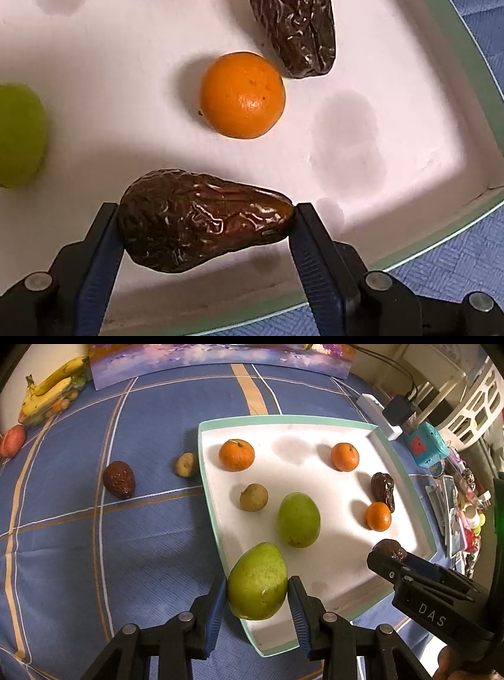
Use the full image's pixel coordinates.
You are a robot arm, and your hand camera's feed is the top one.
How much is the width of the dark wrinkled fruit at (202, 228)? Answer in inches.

About 1.1 inches, judging by the image.

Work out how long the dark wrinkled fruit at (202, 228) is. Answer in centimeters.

Roughly 5.3 centimeters.

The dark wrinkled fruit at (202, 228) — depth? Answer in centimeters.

About 10.4 centimeters from the camera.

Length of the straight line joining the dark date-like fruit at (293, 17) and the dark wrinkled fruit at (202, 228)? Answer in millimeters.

Somewhere around 94 millimeters.

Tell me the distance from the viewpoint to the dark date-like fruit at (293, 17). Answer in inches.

About 5.8 inches.

